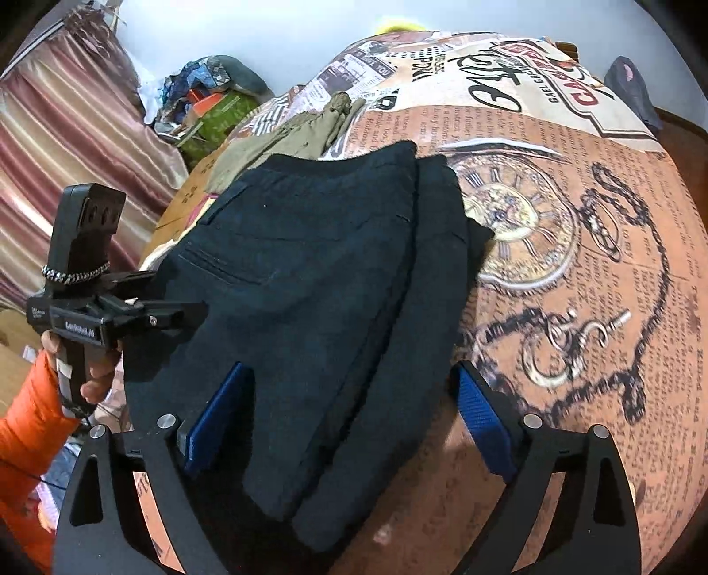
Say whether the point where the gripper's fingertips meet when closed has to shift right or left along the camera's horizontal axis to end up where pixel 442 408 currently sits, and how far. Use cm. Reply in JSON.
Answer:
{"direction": "right", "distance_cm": 3.9}

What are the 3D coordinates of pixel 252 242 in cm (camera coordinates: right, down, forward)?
(-5.9, -3.3, 16.4)

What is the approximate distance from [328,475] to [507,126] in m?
0.291

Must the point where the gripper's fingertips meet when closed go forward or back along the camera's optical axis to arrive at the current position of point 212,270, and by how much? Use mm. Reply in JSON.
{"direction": "forward", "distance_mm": 36}

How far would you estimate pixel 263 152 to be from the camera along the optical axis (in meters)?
0.401

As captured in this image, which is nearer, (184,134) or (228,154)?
(228,154)

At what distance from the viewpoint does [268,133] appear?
445 millimetres

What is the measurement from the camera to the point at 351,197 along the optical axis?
152 millimetres

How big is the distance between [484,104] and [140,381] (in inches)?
15.05

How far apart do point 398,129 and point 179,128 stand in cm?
175.9

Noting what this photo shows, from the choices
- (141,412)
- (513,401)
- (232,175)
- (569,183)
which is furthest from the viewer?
(232,175)

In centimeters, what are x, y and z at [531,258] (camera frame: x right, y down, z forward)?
(11.0, -2.1, 13.5)

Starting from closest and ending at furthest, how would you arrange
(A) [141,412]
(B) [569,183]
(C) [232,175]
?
(A) [141,412] → (B) [569,183] → (C) [232,175]

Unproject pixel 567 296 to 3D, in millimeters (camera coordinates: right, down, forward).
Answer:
(124, 1, 117)

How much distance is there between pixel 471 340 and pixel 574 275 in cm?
8.8

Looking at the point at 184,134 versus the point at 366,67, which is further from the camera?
the point at 184,134

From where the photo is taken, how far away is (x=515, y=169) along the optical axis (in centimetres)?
17.3

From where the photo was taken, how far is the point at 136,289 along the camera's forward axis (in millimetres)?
189

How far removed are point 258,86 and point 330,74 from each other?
118.6cm

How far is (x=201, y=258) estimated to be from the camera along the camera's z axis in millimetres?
173

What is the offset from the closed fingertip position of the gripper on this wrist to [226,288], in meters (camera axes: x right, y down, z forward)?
(-0.074, -0.040, 0.026)

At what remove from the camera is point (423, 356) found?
0.099 metres

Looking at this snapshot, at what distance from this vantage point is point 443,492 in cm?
8.1

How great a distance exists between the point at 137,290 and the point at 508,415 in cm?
26.8

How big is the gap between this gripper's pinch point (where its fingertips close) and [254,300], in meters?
0.061

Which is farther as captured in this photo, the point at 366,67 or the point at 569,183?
the point at 366,67

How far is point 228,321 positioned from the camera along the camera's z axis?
5.55 inches
